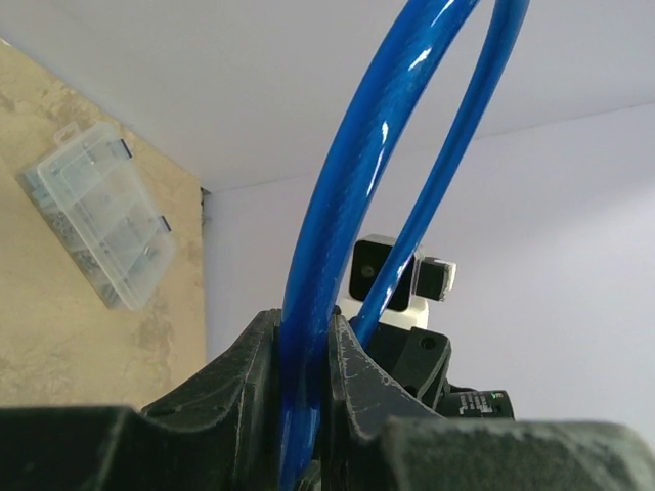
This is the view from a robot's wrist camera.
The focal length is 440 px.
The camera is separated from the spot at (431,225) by thirty-one inches.
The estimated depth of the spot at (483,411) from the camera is eleven inches.
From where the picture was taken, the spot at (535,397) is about twenty-six inches away.
